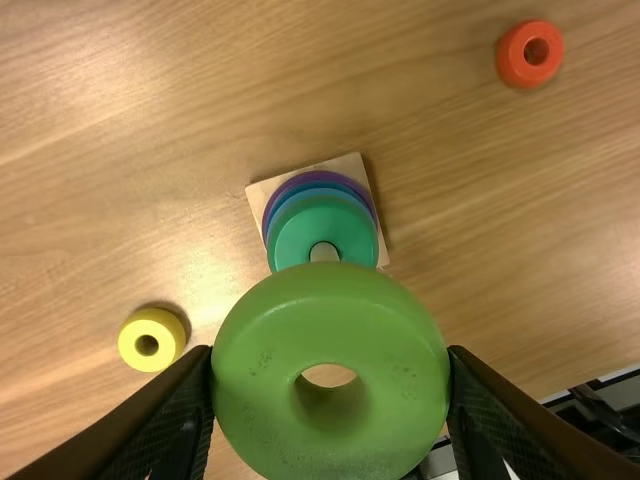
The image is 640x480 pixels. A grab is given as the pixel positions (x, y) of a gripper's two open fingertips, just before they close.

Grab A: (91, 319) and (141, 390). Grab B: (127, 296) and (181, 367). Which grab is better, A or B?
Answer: B

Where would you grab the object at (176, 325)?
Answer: [[118, 306], [189, 359]]

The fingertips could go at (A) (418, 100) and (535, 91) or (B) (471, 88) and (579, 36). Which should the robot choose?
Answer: B

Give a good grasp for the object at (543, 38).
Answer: [[509, 11], [535, 102]]

